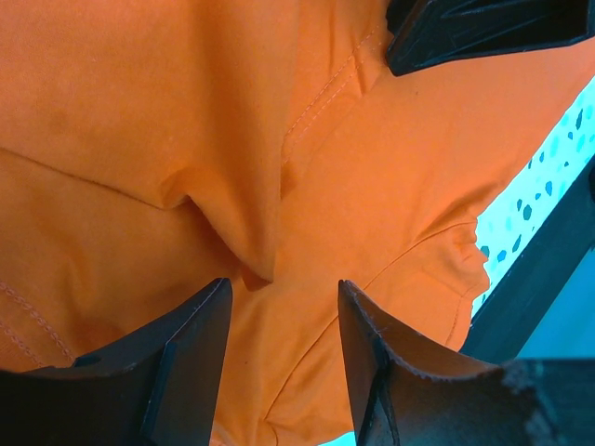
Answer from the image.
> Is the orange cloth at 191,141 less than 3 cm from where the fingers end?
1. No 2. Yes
1.
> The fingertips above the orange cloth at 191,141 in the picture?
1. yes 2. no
2.
